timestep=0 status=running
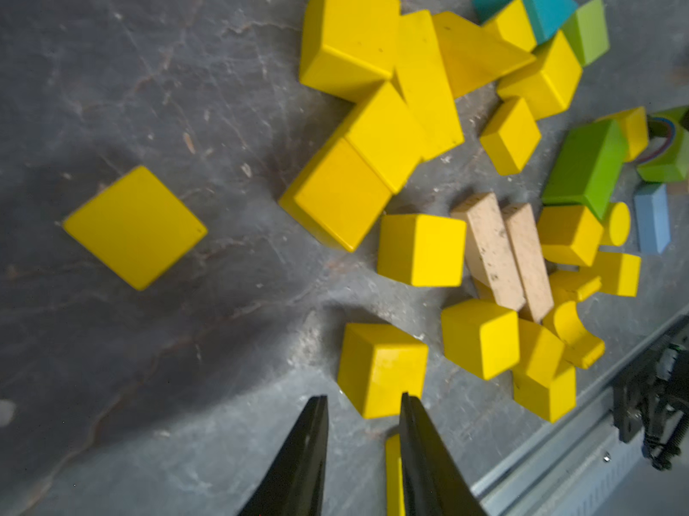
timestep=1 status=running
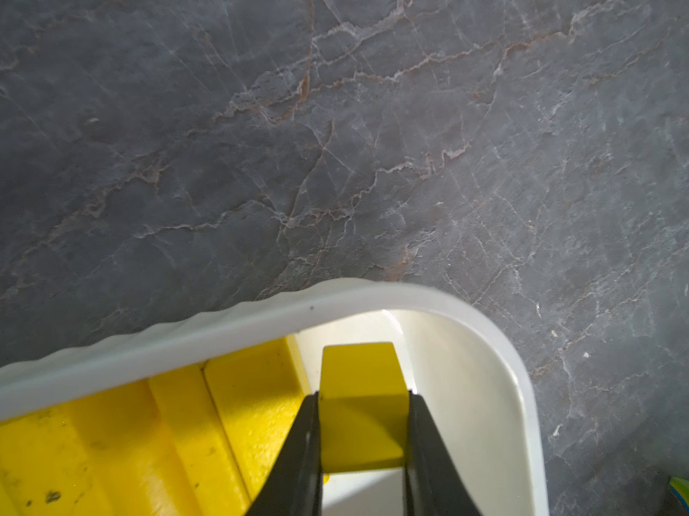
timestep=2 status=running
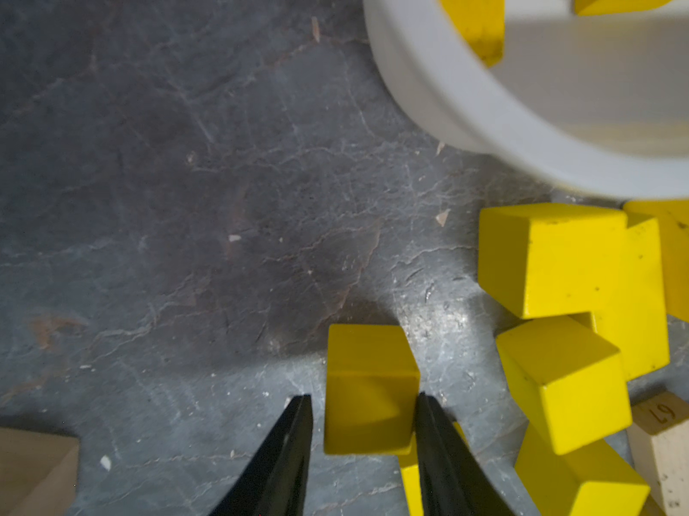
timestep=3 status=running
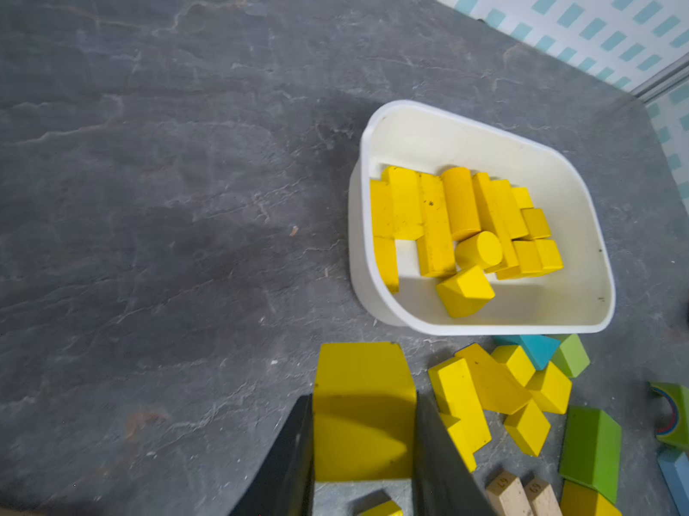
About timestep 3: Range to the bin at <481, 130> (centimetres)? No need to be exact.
Roughly 24 cm.

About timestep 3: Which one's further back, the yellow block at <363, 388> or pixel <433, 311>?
Pixel <433, 311>.

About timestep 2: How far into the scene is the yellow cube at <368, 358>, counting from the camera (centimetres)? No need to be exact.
Roughly 10 cm.

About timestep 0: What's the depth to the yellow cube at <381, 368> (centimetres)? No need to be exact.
Roughly 12 cm.

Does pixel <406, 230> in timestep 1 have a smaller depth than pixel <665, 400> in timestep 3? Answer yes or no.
Yes.

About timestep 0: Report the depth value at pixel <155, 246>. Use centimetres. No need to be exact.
Roughly 9 cm.

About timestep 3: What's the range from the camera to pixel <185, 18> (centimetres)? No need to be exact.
Roughly 24 cm.

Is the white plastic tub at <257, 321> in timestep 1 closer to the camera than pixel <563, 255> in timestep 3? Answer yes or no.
Yes.

